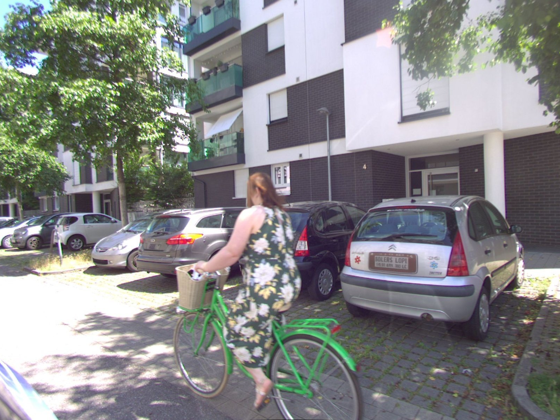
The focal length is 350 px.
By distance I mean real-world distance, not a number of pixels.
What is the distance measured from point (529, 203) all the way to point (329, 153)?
614 cm

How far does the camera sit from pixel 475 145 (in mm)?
10768

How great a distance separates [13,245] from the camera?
15822mm

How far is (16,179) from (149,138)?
551 inches

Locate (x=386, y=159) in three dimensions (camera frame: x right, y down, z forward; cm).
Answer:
(376, -171, 1210)

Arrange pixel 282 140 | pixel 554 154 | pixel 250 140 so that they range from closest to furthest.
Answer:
pixel 554 154 → pixel 282 140 → pixel 250 140

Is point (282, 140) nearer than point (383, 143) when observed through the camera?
No

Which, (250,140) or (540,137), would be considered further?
(250,140)

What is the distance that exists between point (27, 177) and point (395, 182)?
59.2 ft

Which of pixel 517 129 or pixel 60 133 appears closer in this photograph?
pixel 517 129

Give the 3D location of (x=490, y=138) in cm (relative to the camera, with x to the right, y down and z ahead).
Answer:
(554, -182, 895)

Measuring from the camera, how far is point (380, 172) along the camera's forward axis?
11745mm

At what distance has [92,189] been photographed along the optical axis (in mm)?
27039

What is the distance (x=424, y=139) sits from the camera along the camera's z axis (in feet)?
31.9

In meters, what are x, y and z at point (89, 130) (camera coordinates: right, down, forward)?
(-5.59, -2.27, 10.50)

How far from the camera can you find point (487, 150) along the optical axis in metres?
9.04

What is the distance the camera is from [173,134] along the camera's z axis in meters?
10.8

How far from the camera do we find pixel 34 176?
61.5 ft

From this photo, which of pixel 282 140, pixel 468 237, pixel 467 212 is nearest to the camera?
pixel 468 237

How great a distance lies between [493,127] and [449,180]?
7.40 meters

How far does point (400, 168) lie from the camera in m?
12.9

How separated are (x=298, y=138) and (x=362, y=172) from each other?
3.07 meters

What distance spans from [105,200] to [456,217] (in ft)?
107
